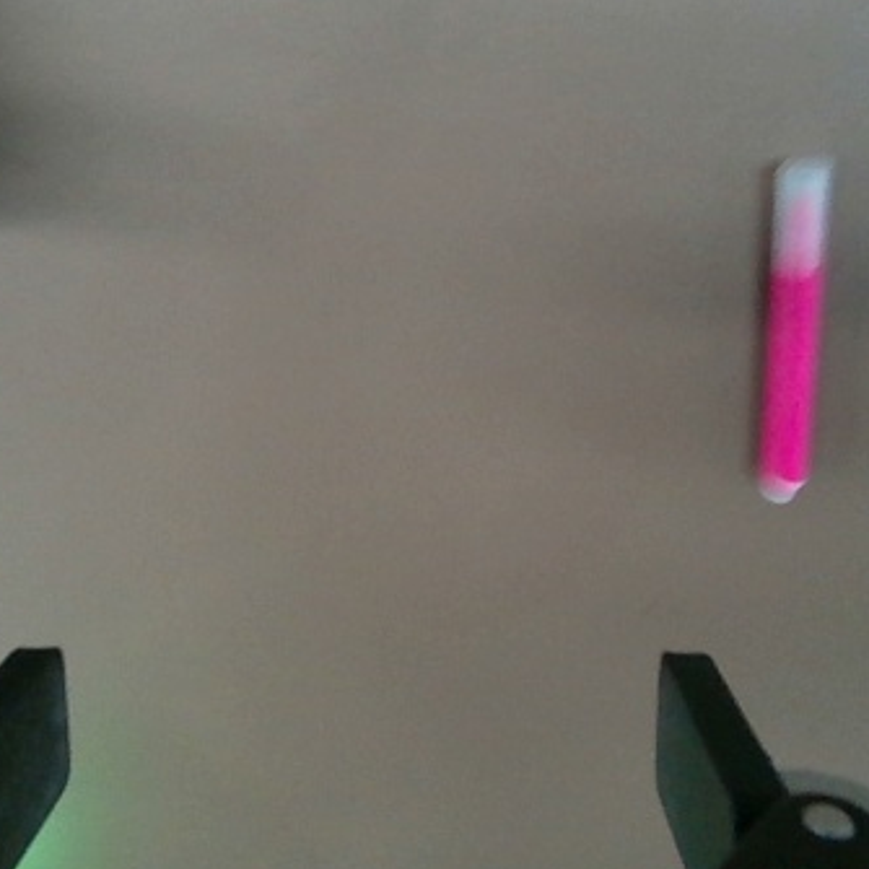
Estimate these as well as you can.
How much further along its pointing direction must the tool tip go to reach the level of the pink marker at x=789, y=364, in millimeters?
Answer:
184 mm along the approach axis.
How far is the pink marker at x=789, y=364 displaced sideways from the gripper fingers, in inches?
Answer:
5 in right, approximately.
